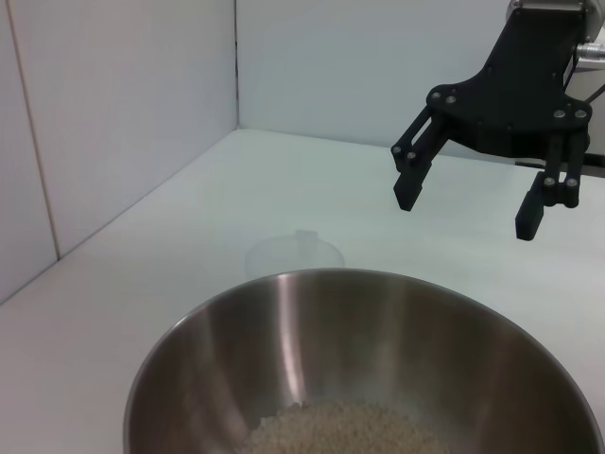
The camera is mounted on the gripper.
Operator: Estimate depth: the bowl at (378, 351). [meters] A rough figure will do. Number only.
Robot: 0.38
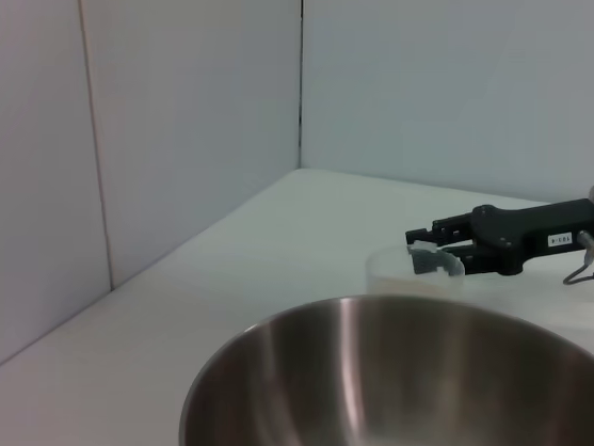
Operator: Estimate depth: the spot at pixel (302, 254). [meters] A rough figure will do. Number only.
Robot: 0.66
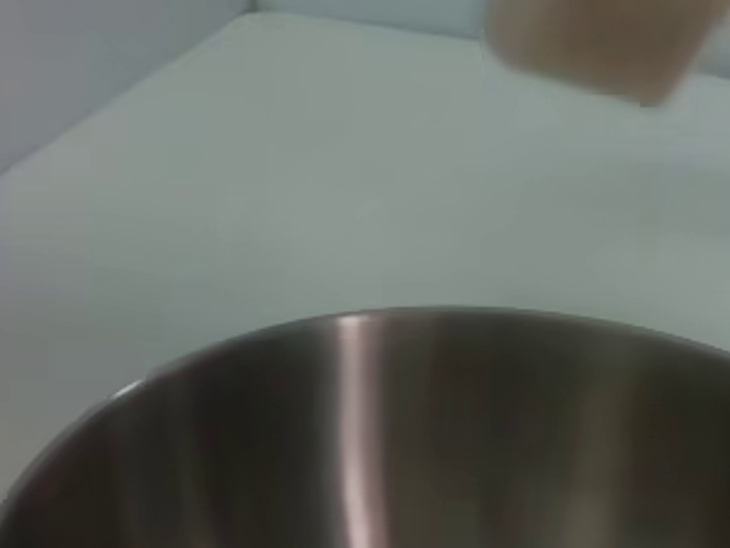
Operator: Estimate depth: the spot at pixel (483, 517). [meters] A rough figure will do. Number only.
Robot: 0.41
